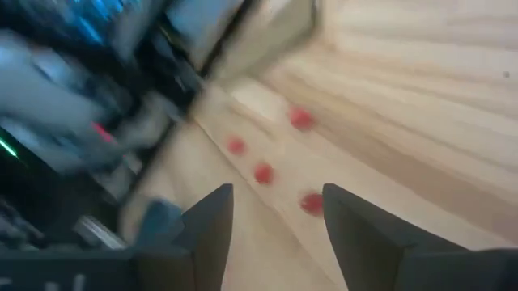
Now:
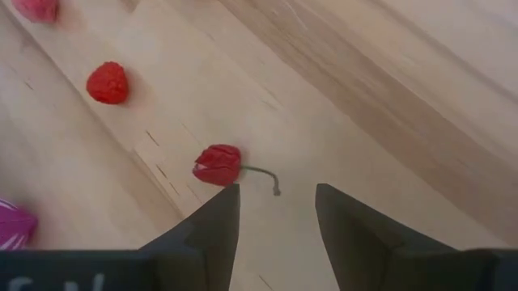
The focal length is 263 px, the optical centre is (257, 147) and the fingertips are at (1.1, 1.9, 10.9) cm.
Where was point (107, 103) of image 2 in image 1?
[260, 183]
